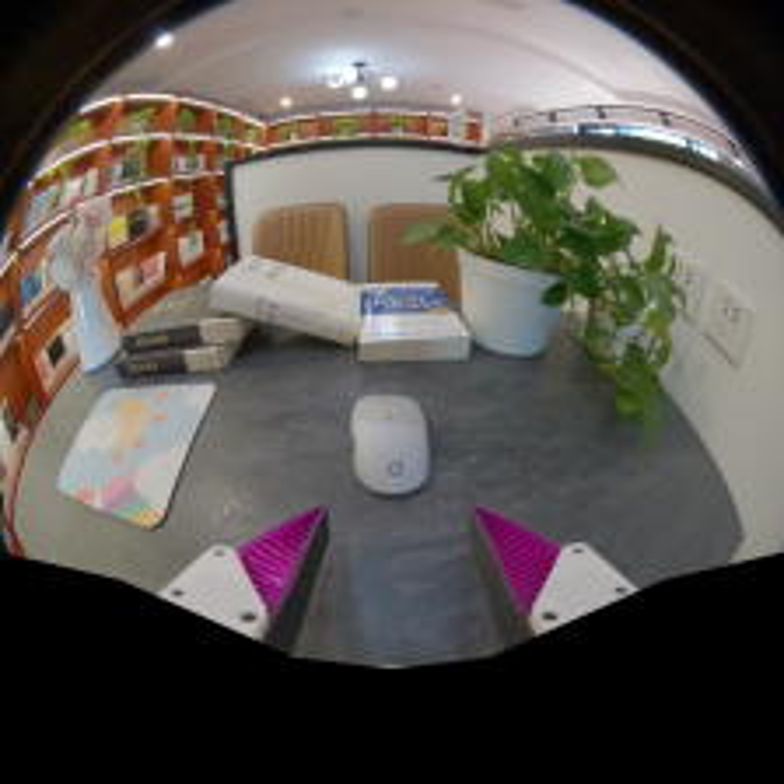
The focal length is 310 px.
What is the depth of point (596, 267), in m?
0.242
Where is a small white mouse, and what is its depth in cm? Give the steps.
Position in the image: (386, 432)
Edges: (355, 444), (425, 444)
Apparent span = 425 - 355 = 70 px
Actual span ≈ 5.5 cm
Distance = focal length · actual span / apparent span = 310 · 5.5 / 70 = 24.4 cm
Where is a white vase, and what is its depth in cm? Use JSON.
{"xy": [502, 309], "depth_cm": 35.7}
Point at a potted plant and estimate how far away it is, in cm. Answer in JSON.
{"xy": [638, 299], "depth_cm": 22.4}
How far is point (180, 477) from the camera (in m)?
0.231
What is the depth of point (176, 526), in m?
0.191
